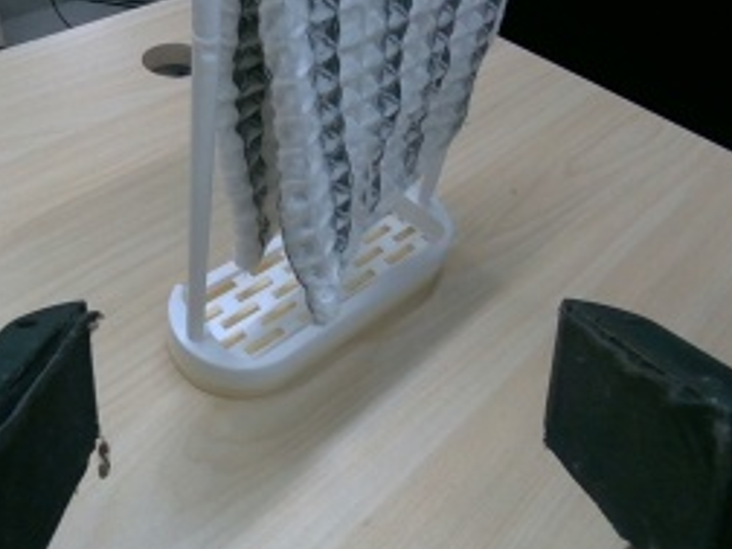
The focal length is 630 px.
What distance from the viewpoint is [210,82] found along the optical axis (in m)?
0.170

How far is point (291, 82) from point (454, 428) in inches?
7.15

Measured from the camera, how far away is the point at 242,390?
271 millimetres

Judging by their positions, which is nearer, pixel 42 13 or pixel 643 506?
pixel 643 506

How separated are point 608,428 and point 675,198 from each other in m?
0.412

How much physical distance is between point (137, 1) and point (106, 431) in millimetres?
1836

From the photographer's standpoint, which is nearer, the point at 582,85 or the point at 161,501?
the point at 161,501

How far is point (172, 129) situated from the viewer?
400mm

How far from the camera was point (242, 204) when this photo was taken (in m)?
0.227

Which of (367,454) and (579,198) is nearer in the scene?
(367,454)

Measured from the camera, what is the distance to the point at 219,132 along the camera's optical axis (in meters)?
0.202

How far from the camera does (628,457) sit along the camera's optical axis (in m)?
0.073

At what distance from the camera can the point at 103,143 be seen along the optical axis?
0.377 m

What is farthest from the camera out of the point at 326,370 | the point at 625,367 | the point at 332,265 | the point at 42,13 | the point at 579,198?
the point at 42,13

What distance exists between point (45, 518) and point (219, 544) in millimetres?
175

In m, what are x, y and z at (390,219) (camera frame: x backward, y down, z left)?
(-0.362, -0.031, -0.013)

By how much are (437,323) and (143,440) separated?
15.7 cm

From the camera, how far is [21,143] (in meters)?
0.363

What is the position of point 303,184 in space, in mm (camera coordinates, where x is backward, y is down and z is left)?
(-189, -27, 19)

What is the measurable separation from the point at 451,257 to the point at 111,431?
20.7 cm

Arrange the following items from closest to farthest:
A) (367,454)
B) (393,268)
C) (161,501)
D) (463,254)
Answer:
(161,501) → (367,454) → (393,268) → (463,254)

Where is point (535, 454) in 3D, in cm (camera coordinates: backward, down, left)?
(-29.1, 8.0, -7.4)

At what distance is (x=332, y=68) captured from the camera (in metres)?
0.184
